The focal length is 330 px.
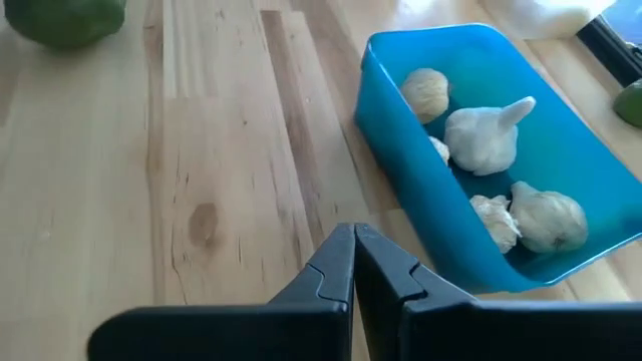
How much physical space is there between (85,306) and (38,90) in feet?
0.524

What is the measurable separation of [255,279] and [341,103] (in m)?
0.160

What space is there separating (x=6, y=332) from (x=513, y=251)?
0.972 ft

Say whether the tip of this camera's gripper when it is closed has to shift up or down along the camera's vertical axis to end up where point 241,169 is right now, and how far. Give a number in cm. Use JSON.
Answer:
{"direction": "up", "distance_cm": 2.6}

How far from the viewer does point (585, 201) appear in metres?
0.221

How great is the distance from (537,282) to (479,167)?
0.351ft

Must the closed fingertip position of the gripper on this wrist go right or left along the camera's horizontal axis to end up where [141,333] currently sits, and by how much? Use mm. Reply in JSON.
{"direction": "left", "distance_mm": 30}

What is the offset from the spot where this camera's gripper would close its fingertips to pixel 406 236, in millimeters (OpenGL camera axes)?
(44, -20, -116)

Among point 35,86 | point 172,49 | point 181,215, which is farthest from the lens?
point 172,49

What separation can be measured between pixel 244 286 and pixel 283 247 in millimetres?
33

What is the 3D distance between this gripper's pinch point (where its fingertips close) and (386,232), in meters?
0.120

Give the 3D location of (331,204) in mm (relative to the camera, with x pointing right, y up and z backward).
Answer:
(3, -16, -226)

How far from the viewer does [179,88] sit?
25.0 centimetres

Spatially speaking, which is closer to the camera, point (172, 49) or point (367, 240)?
point (367, 240)

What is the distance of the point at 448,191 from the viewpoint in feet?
0.575

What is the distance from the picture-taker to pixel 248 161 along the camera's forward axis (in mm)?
230

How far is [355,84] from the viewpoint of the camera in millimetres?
292

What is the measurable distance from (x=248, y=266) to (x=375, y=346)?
0.427ft

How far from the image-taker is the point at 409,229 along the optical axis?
0.748ft

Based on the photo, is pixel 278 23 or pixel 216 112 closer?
pixel 216 112

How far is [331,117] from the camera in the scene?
0.266 metres

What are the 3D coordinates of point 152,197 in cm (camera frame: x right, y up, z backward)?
(-11.0, -1.0, -20.3)

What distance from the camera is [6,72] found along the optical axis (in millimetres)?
227

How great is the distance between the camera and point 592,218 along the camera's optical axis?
218 mm

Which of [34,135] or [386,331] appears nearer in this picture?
[386,331]

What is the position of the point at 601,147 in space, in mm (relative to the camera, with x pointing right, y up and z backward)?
(177, 21, -208)

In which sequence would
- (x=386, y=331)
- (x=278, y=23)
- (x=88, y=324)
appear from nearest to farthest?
(x=386, y=331) → (x=88, y=324) → (x=278, y=23)
